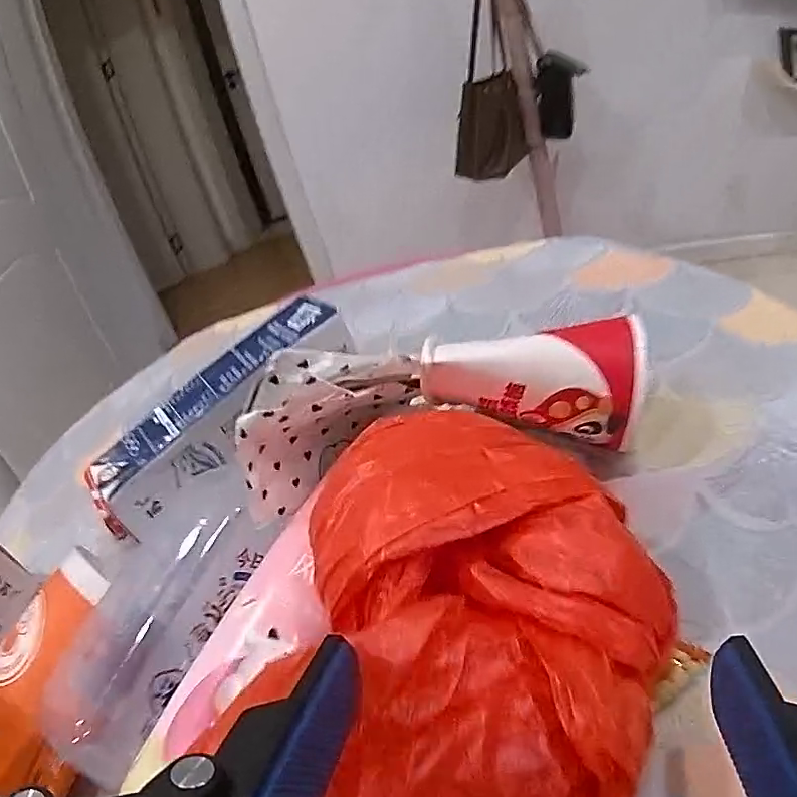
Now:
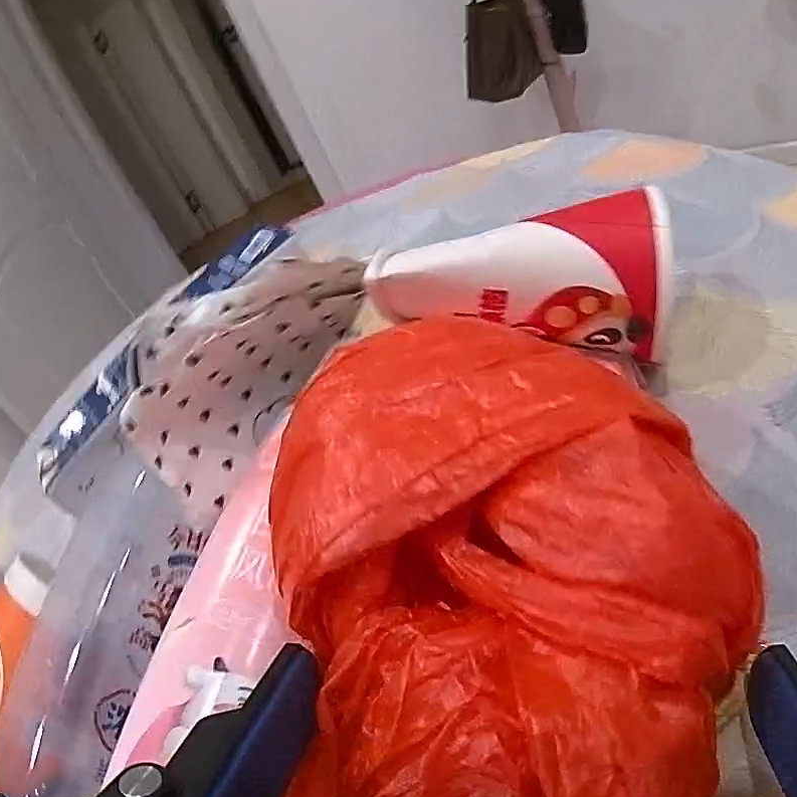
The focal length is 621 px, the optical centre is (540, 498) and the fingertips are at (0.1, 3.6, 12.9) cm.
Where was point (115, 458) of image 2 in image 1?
[170, 483]
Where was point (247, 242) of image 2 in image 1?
[292, 312]
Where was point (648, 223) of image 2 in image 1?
[631, 343]
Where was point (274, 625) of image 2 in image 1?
[316, 620]
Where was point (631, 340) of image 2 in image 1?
[609, 431]
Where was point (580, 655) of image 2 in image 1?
[569, 641]
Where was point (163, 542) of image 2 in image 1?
[231, 559]
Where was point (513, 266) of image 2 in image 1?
[529, 368]
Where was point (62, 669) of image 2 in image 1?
[122, 650]
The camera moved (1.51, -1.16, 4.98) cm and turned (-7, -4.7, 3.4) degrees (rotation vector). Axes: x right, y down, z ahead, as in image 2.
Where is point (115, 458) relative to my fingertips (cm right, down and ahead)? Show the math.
Match in image 1: (170, 483)
Lens distortion: too large to triangulate
Estimated depth ≈ 18.0 cm
Right of the camera ≈ -14.9 cm
Down from the camera ≈ -1.4 cm
Offset = (right, down, depth) − fingertips = (-14.9, -1.4, 18.0) − (0.1, 3.6, 12.9) = (-15.0, -5.0, 5.1) cm
Between the fingers? no
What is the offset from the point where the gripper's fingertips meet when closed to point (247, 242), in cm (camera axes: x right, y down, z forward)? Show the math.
Match in image 1: (292, 312)
Lens distortion: too large to triangulate
Estimated depth ≈ 20.6 cm
Right of the camera ≈ -11.3 cm
Down from the camera ≈ -9.9 cm
Offset = (right, down, depth) − fingertips = (-11.3, -9.9, 20.6) − (0.1, 3.6, 12.9) = (-11.4, -13.5, 7.7) cm
Between the fingers? no
